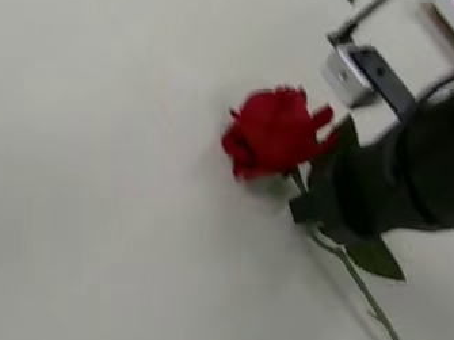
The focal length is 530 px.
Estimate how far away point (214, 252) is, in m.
0.397
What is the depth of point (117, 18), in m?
0.460
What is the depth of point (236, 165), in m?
0.422
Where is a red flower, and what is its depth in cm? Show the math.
Position in the image: (281, 130)
Opposite edges: (223, 139), (327, 124)
Size in pixels = √((327 - 223)² + (139 - 124)²) = 105 px
Real size ≈ 8.3 cm
Depth = focal length × real size / size in pixels = 530 × 8.3 / 105 = 41.9 cm
